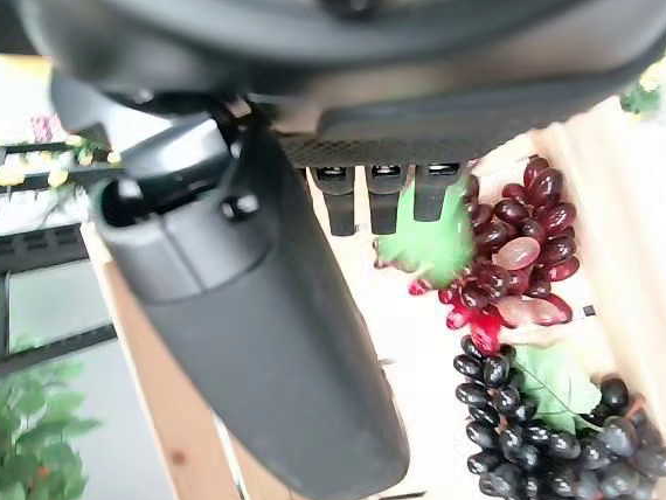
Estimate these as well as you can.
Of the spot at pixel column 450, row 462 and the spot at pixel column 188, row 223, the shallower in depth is the spot at pixel column 188, row 223.
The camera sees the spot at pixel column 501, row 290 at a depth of 0.26 meters.
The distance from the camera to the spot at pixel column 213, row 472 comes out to 0.28 meters.
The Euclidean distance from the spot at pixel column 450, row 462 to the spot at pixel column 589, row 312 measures 0.18 meters.
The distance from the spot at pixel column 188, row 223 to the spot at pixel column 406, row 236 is 0.17 meters.
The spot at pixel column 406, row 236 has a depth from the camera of 0.21 meters.
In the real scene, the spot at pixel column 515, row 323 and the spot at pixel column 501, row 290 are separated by 0.03 meters, point to point.
